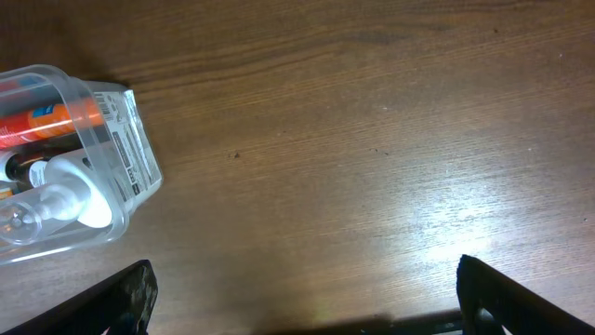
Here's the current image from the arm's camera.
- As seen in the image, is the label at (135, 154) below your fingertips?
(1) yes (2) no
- (2)
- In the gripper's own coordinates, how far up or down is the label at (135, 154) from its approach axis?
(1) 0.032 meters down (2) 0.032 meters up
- (1)
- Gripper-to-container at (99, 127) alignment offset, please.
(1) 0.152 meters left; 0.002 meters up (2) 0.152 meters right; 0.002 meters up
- (1)
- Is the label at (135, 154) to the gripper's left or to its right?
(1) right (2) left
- (2)
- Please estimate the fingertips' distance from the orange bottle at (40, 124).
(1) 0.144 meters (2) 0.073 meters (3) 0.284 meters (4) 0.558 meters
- (3)
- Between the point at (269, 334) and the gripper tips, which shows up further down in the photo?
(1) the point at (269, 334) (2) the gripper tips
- (1)
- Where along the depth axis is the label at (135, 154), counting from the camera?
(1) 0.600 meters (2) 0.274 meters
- (2)
